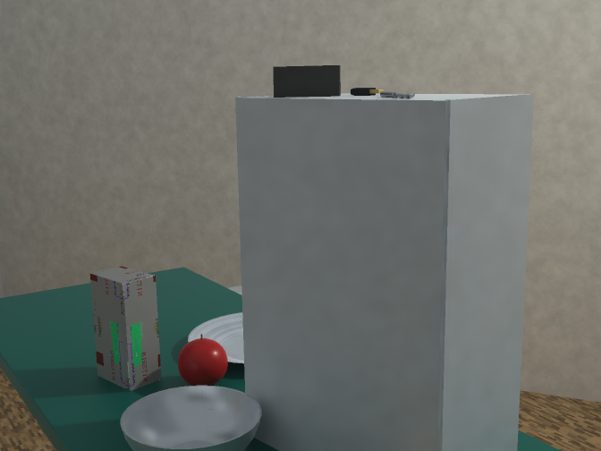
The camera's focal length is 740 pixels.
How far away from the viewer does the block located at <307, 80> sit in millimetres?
857 millimeters
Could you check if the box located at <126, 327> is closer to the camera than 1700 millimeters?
Yep
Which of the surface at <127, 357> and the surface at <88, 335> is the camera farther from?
The surface at <88, 335>
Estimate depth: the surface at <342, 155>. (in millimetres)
774 millimeters
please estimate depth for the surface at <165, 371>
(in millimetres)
1174 millimeters
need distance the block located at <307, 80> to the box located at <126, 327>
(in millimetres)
471 millimeters
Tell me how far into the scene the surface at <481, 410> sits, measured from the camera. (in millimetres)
790 millimeters
